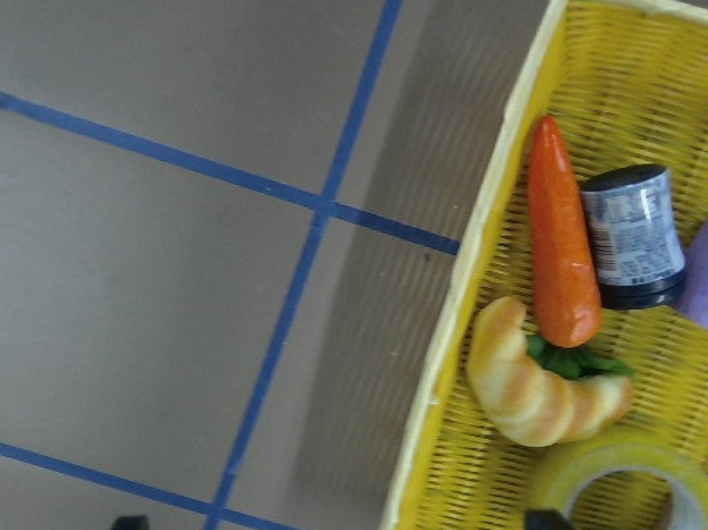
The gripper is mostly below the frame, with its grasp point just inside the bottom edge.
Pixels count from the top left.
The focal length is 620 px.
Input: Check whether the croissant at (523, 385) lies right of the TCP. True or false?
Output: True.
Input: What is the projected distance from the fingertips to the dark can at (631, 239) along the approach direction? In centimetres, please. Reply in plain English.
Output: The along-axis distance from the fingertips to the dark can at (631, 239) works out to 21.0 cm.
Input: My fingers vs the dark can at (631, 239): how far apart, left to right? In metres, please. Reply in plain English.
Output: The horizontal offset in the image from the tool tip to the dark can at (631, 239) is 0.189 m right.
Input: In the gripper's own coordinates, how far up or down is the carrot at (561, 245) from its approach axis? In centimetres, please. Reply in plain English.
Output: In the gripper's own frame, the vertical correction needed to align with the carrot at (561, 245) is 6.9 cm up.
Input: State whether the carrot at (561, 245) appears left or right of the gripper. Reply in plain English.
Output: In this image, the carrot at (561, 245) sits on the gripper's right.
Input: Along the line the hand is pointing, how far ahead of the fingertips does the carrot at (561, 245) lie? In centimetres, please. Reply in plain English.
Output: Ignoring sideways offset, the carrot at (561, 245) is ahead of the fingertips along the approach axis by 22.2 cm.
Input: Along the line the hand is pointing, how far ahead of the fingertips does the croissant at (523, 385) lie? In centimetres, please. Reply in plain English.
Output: The approach depth from the fingertips to the croissant at (523, 385) is about 22.5 cm.
